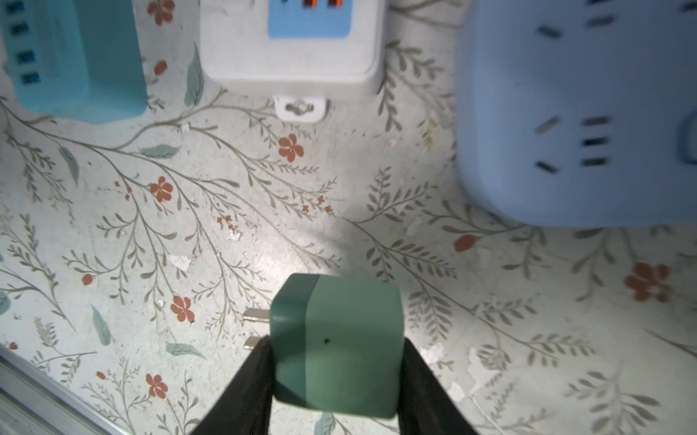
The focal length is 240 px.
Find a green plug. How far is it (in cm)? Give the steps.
Position in the image: (337, 319)
Edges: (270, 337), (402, 351)
Span in pixels = sqrt((402 - 270)^2 + (351 - 337)^2) = 133 px
True span ≈ 4.3 cm
Depth = focal length * true span / span in pixels = 240 * 4.3 / 133 = 7.8 cm
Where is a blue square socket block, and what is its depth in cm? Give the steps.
Position in the image: (296, 21)
Edges: (268, 19), (351, 19)
Span in pixels = 351 - 268 = 83 px
True span ≈ 3.3 cm
Depth = focal length * true span / span in pixels = 240 * 3.3 / 83 = 9.5 cm
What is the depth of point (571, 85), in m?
0.08
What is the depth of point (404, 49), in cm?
11.7
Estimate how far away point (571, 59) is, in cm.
8.2
